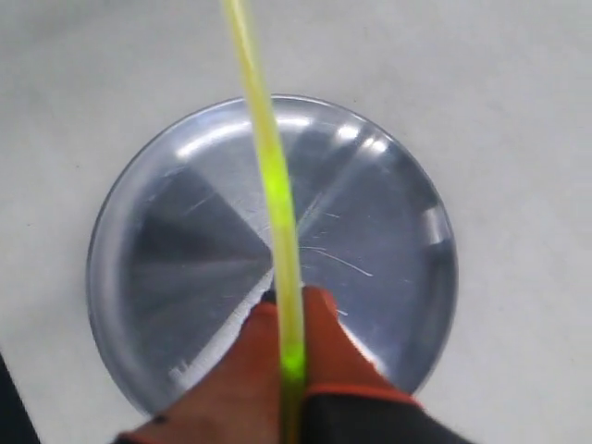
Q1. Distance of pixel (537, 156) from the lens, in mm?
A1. Somewhere near 380mm.

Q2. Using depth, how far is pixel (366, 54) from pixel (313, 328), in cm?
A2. 34.2cm or so.

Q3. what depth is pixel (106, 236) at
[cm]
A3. Maybe 31.7cm.

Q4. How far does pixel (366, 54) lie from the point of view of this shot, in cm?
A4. 39.3cm from the camera.

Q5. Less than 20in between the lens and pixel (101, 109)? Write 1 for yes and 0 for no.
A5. 1

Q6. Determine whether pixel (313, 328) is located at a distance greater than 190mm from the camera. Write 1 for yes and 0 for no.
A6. 0

